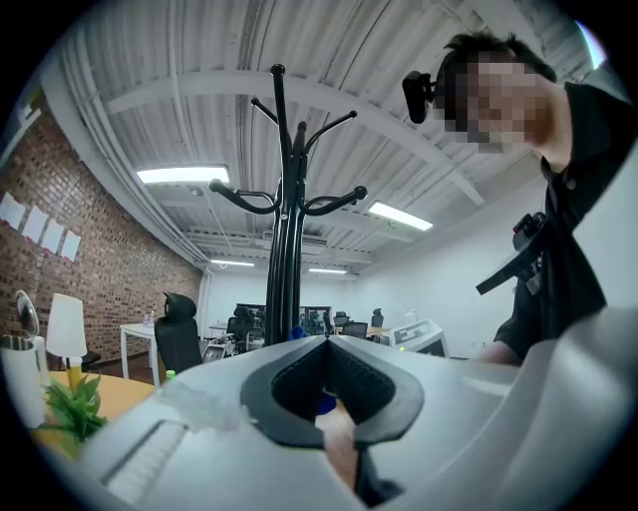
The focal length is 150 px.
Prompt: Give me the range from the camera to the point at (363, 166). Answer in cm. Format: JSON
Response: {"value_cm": 179.0}

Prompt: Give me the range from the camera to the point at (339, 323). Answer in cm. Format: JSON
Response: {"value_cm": 440.7}

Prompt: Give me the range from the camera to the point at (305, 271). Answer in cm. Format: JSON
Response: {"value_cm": 442.6}

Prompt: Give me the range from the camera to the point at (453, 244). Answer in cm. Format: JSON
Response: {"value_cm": 239.7}

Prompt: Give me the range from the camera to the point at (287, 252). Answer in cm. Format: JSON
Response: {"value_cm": 21.6}

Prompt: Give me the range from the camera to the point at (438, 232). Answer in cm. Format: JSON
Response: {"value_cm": 267.1}

